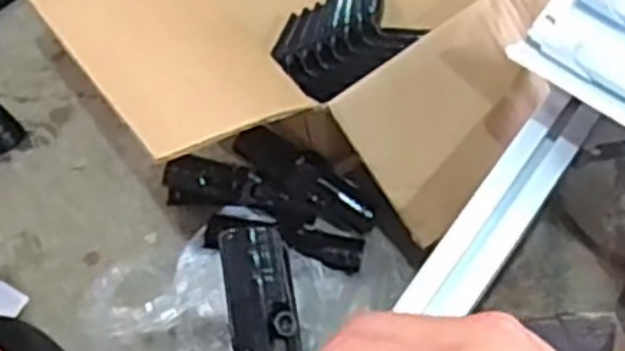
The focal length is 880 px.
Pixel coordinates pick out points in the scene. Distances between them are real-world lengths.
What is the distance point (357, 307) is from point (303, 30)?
0.726 ft

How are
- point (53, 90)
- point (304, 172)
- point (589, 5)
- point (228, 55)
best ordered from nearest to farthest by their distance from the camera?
point (589, 5)
point (228, 55)
point (304, 172)
point (53, 90)

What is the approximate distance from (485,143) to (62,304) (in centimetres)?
36.7

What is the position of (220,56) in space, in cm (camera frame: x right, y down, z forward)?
(-6.7, -8.8, 65.0)

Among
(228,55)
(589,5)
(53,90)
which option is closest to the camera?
(589,5)

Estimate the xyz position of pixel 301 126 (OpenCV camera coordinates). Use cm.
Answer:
(-0.8, -4.0, 71.5)

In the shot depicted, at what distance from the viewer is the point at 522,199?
593 millimetres

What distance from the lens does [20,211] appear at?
0.778 metres

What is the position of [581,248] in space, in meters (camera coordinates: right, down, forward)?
(0.223, 0.061, 0.717)

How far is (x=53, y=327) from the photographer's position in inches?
28.53

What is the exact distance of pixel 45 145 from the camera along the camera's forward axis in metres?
0.802

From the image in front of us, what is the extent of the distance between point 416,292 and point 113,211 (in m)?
0.311

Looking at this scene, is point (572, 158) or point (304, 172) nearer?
point (572, 158)

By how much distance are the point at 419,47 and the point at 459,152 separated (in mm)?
87

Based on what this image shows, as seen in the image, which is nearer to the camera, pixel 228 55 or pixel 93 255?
pixel 228 55

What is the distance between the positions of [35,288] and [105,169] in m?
0.117

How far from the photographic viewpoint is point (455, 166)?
0.666 meters

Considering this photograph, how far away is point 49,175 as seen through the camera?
0.790 m

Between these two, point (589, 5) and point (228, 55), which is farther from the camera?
point (228, 55)

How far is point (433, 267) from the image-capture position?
581mm

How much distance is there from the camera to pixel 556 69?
562 millimetres

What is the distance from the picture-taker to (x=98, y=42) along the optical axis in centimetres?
61.1

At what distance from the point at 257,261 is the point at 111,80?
28.1cm
